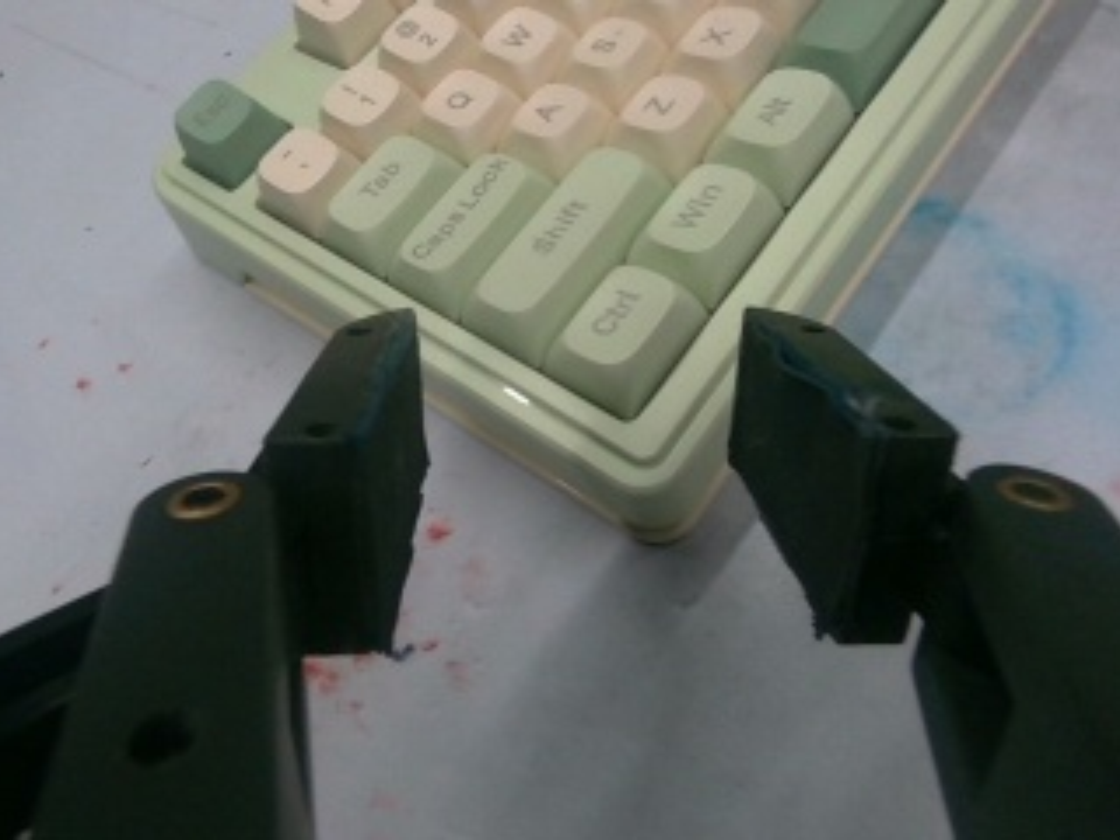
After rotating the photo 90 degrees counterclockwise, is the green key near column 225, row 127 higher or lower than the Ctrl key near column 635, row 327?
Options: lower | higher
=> lower
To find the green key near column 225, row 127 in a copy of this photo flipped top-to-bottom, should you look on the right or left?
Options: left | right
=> left
